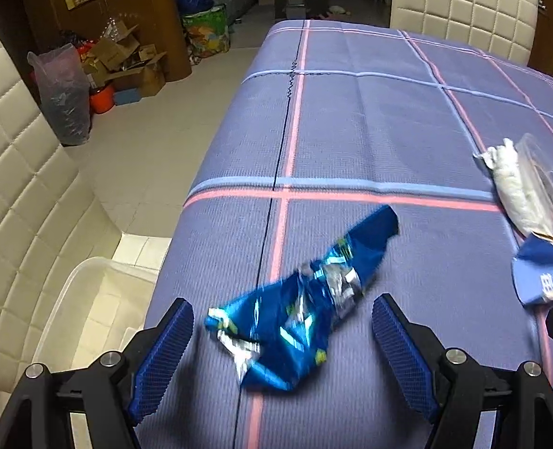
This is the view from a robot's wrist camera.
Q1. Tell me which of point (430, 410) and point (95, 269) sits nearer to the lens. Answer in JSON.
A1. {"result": "point (430, 410)"}

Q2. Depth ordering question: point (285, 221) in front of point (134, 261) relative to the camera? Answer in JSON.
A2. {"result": true}

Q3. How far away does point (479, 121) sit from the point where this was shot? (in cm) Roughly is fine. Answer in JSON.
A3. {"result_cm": 22}

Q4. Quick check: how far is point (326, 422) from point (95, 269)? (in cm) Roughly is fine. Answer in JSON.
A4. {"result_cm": 35}

